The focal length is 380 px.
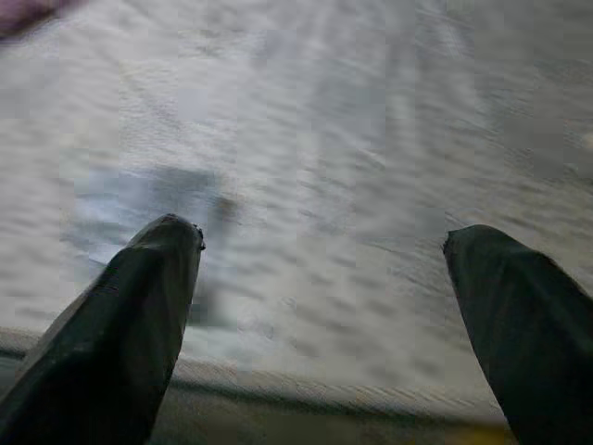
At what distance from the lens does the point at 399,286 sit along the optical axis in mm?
199

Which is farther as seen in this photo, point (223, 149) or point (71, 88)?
point (71, 88)

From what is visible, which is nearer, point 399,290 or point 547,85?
point 399,290

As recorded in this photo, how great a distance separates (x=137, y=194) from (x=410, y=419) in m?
0.177

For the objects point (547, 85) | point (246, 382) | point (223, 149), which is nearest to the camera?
point (246, 382)

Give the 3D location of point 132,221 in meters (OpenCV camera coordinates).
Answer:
(-0.091, 0.000, 0.210)

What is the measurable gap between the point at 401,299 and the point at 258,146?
0.529ft

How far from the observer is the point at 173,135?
0.306 meters

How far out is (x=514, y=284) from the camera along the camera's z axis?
72 mm

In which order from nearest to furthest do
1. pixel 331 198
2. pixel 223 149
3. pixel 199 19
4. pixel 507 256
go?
pixel 507 256
pixel 331 198
pixel 223 149
pixel 199 19

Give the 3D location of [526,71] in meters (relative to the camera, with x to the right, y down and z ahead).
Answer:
(0.229, -0.148, 0.375)

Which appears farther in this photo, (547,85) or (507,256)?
(547,85)

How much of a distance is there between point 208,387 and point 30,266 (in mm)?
131

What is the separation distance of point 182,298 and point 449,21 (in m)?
0.522

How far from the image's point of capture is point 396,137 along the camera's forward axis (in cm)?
29.5

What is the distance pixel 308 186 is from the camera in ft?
0.841

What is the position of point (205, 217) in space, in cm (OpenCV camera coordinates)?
(-5.4, -0.2, 22.5)

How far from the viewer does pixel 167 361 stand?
7.7 centimetres

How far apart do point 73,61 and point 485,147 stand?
0.430m

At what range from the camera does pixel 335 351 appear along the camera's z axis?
17.7cm

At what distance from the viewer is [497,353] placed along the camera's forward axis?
3.09 inches

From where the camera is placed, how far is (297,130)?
0.306 m

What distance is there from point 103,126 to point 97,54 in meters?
0.171
